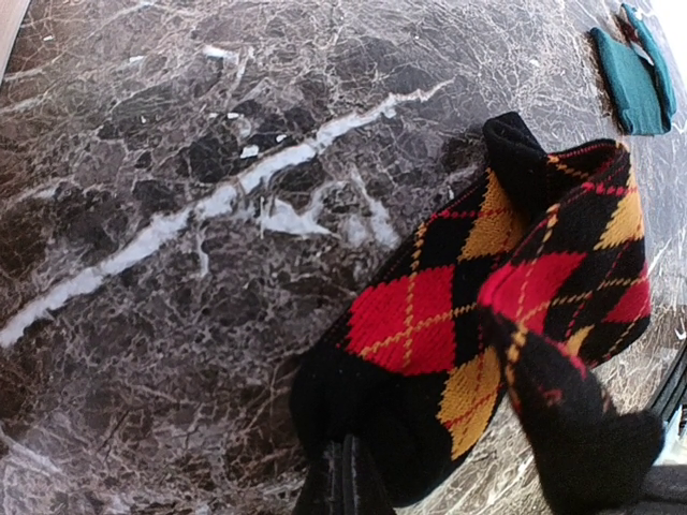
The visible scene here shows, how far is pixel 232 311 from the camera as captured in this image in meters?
0.095

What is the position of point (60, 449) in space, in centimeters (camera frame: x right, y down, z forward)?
(-7.6, 5.3, 7.3)

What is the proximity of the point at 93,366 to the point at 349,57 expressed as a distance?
0.121 m

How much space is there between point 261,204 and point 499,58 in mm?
131

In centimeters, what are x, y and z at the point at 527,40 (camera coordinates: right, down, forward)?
(10.2, -11.6, 15.3)

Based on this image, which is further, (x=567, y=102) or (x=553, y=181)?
(x=567, y=102)

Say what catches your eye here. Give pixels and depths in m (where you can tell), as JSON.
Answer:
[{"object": "black argyle socks", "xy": [472, 323]}, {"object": "plain teal socks", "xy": [631, 75], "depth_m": 0.209}]

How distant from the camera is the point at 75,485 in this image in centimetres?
7.4

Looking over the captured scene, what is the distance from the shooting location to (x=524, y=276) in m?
0.077

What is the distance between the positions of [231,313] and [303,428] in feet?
0.125

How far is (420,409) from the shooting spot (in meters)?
0.097

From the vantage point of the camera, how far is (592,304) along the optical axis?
9.2 centimetres

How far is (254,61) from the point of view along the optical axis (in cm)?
9.8

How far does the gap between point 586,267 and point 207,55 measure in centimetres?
12.3

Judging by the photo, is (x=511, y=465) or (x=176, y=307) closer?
(x=176, y=307)

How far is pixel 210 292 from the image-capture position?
9.3 centimetres

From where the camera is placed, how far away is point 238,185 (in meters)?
0.096
